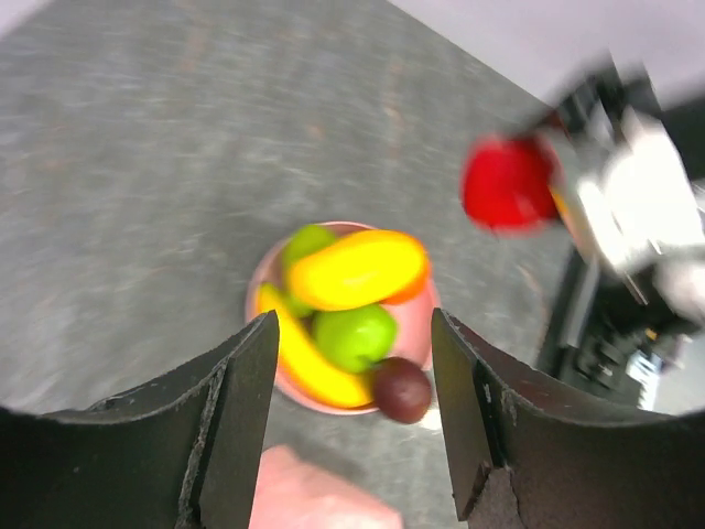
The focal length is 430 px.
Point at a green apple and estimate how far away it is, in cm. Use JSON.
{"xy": [353, 336], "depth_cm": 38.4}
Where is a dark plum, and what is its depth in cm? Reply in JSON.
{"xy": [402, 388], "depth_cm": 37.5}
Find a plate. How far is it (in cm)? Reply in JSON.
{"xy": [418, 332], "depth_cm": 47.0}
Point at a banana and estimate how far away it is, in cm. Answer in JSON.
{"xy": [310, 357], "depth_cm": 40.2}
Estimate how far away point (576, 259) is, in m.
0.58
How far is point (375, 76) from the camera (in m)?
0.58
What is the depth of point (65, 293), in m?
0.40
